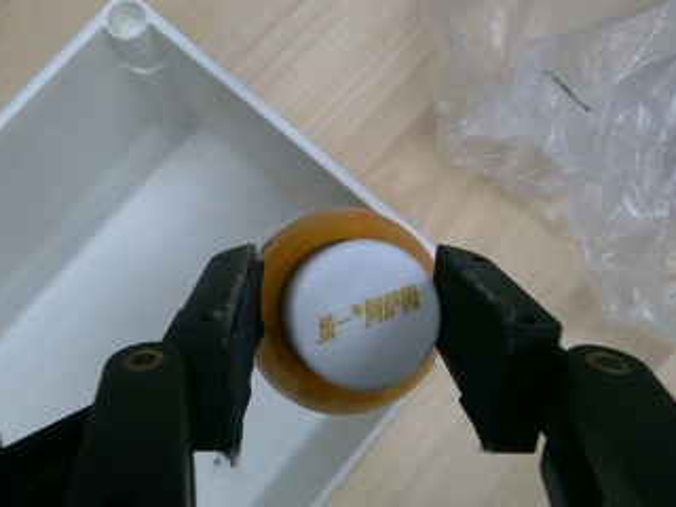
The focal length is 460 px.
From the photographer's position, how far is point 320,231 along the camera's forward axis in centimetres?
10.3

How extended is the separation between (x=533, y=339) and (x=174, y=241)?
0.715 ft

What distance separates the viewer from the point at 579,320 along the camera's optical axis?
26.7 cm

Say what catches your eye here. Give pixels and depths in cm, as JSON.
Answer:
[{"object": "orange drink bottle", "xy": [366, 317], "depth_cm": 8.5}, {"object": "white tray", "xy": [72, 241], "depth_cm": 24.7}]

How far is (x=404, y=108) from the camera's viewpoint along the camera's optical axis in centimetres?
27.1

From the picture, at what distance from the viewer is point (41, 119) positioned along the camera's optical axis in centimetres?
18.9

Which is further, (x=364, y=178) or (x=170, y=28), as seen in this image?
(x=364, y=178)

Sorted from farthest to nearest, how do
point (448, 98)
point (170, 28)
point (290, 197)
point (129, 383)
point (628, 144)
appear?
point (290, 197)
point (448, 98)
point (628, 144)
point (170, 28)
point (129, 383)

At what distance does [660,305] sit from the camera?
0.221 meters

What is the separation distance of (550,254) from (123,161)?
248 mm

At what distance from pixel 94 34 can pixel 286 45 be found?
11.8 cm

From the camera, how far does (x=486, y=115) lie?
0.220 m

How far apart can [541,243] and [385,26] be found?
0.515 feet

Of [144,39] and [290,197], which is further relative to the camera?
[290,197]

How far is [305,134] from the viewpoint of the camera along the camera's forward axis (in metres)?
0.265

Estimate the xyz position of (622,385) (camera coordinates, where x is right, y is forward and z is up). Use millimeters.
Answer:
(38, 64, -18)

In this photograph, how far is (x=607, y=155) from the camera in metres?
0.204

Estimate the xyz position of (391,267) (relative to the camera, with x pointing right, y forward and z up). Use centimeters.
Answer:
(1.0, 8.7, -0.3)
